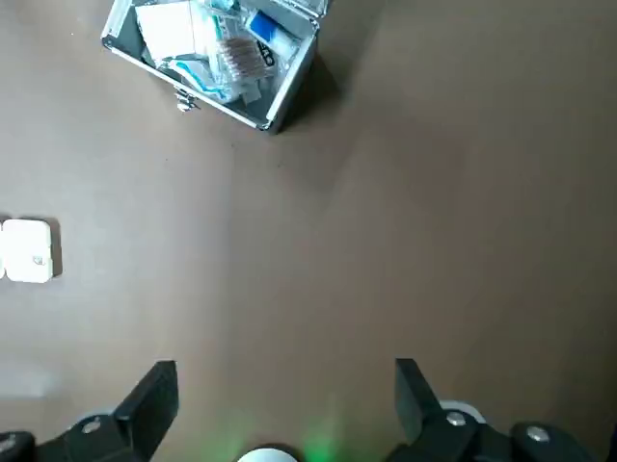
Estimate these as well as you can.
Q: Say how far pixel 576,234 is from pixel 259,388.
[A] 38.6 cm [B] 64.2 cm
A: B
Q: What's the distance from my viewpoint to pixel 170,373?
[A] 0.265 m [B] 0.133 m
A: B
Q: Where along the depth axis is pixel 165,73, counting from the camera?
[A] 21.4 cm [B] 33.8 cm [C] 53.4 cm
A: C
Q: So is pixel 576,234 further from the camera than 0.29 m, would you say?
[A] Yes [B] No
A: A
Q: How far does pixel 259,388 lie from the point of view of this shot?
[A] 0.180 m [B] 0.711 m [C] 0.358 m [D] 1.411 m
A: B
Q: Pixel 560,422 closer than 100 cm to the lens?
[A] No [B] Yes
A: B
